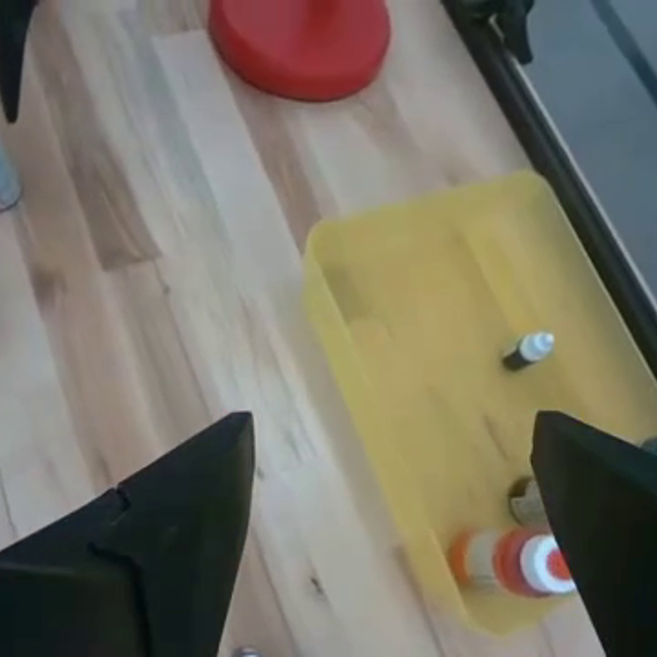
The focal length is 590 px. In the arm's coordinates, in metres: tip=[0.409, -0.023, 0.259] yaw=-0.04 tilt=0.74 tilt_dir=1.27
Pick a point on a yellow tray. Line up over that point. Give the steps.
Yellow tray: at (462, 347)
Where the gripper would land: (250, 510)
Gap right in the picture ≈ 0.147 m
Gap up in the picture ≈ 0.116 m
Picture right, in the arm's axes = (cos(yaw), sin(yaw)) = (cos(-0.04), sin(-0.04)) = (0.999, -0.040)
Picture up, in the arm's axes = (-sin(yaw), cos(yaw)) = (0.040, 0.999)
Move = gap right * picture right + gap up * picture up = 0.147 * (0.999, -0.040) + 0.116 * (0.040, 0.999) = (0.151, 0.110) m
Target = tip + move = (0.409, -0.023) + (0.151, 0.110) = (0.560, 0.087) m
Distance to move = sqrt(0.151^2 + 0.110^2) = 0.187 m
Lined up before moving (within 0.02 m)? 0.187 >= 0.02, so no
